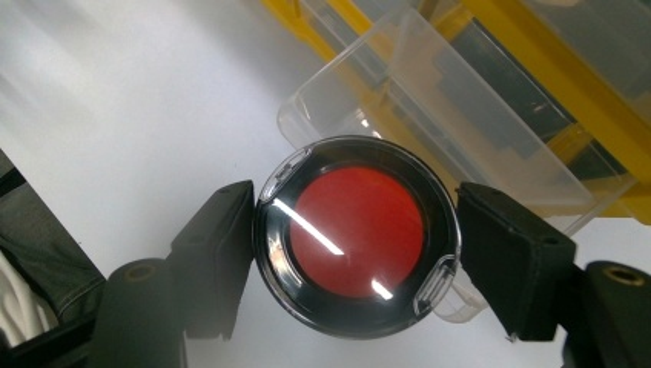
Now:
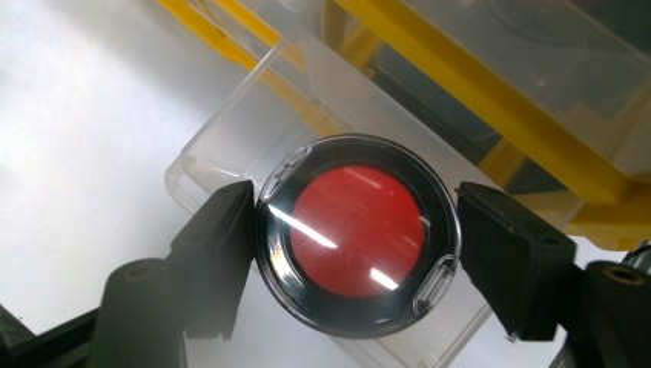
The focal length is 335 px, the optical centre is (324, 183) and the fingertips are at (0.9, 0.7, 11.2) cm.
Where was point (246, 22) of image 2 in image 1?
[334, 1]
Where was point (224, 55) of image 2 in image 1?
[296, 34]
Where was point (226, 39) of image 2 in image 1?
[301, 18]
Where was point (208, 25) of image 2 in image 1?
[286, 3]
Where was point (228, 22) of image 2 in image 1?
[315, 0]
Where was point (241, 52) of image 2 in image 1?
[313, 34]
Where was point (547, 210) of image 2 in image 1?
[598, 190]
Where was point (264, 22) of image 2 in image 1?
[353, 3]
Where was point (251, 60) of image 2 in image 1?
[321, 42]
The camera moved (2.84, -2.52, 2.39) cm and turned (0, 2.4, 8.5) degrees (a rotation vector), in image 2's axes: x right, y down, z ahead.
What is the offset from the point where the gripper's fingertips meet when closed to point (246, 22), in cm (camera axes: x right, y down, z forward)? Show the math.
Same point in image 1: (334, 1)
Lens distortion: small
Without the rotation = (334, 1) rotated by (0, -2.4, -8.5) degrees = (293, 2)
Shift in x = 293 - 246 = 47 px
Pixels from centre = 293 - 324 = -31 px
Depth = (focal length * move right - pixels from centre * move ahead) / shift = (335 * 2.84 - (-31) * 2.39) / 47 = (951.4 - (-74.09)) / 47 = 1025.49 / 47 = 21.8 cm
Right of the camera = (x - centre x) * depth / focal length = (246 - 324) * 21.8 / 335 = -5.1 cm
Down from the camera = (y - centre y) * depth / focal length = (22 - 183) * 21.8 / 335 = -10.5 cm
From the fingertips = (right, down, depth) - fingertips = (-5.1, -10.5, 21.8) - (0.9, 0.7, 11.2) = (-6.0, -11.2, 10.6) cm
Between the fingers? no
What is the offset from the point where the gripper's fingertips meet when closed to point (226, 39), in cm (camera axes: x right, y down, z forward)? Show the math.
Same point in image 1: (301, 18)
Lens distortion: small
Without the rotation = (301, 18) rotated by (0, -2.4, -8.5) degrees = (263, 23)
Shift in x = 263 - 226 = 37 px
Pixels from centre = 263 - 324 = -61 px
Depth = (focal length * move right - pixels from centre * move ahead) / shift = (335 * 2.84 - (-61) * 2.39) / 37 = (951.4 - (-145.79)) / 37 = 1097.19 / 37 = 29.7 cm
Right of the camera ≈ -8.8 cm
Down from the camera ≈ -12.9 cm
From the fingertips = (right, down, depth) - fingertips = (-8.8, -12.9, 29.7) - (0.9, 0.7, 11.2) = (-9.7, -13.6, 18.5) cm
Between the fingers? no
